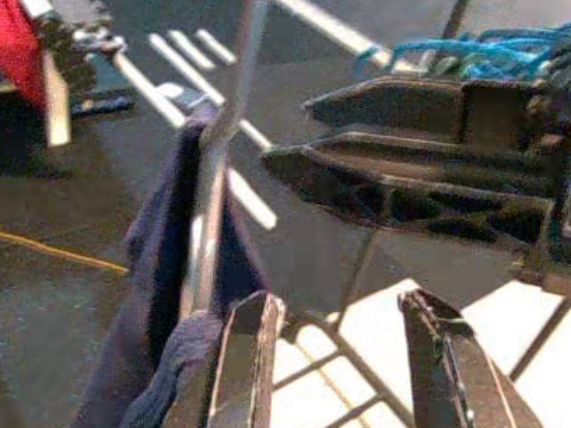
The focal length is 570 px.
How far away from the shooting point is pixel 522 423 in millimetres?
74

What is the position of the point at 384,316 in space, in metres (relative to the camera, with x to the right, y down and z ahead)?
(0.221, 0.229, 1.266)

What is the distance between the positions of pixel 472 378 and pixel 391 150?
7.2 cm

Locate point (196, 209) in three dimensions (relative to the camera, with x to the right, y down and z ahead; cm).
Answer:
(-2.9, -0.2, 18.9)

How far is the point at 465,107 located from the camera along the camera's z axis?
17.0 cm

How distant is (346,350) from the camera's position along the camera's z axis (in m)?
1.024

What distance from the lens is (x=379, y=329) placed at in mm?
1232

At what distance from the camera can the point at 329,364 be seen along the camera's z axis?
3.706ft

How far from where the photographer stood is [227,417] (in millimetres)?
76

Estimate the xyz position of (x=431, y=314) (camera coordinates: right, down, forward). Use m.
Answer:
(0.025, 0.017, 0.096)

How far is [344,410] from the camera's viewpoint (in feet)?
3.461

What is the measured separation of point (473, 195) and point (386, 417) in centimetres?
102.9

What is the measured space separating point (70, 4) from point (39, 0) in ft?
0.383

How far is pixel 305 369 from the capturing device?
3.602 ft

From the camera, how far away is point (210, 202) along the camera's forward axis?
0.599ft

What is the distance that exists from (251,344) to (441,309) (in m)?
0.033
